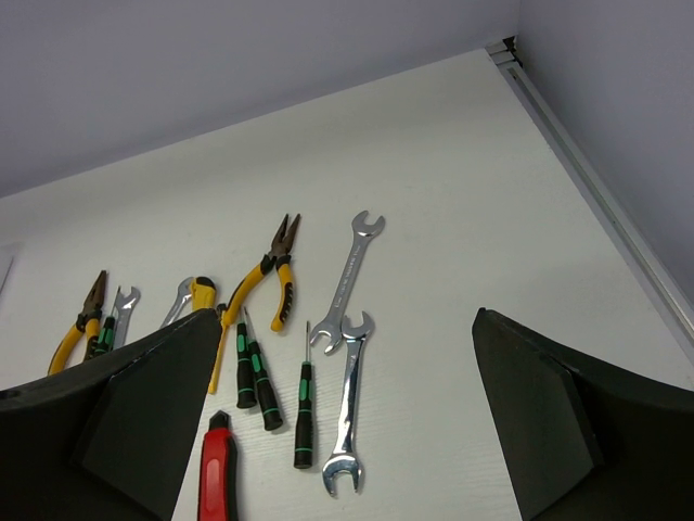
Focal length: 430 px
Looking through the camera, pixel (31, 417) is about 6.3 cm away.
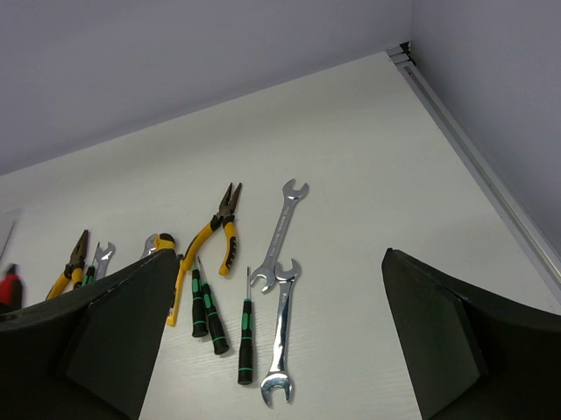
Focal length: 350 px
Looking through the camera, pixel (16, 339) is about 6.1 cm away.
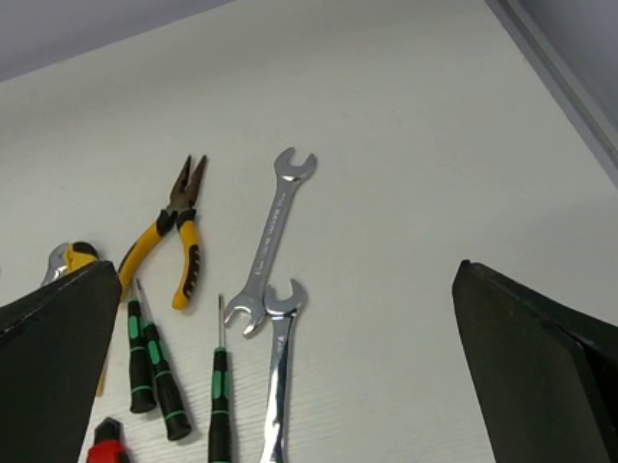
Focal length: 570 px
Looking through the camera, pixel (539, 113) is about 48.9 cm away.
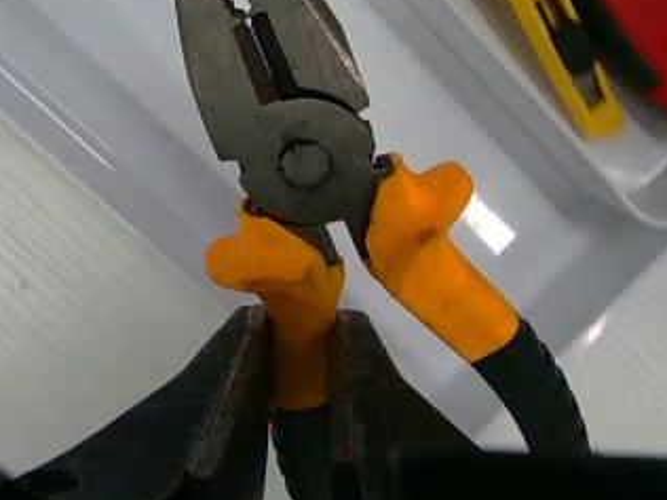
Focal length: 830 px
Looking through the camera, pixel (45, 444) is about 26.3 cm away.
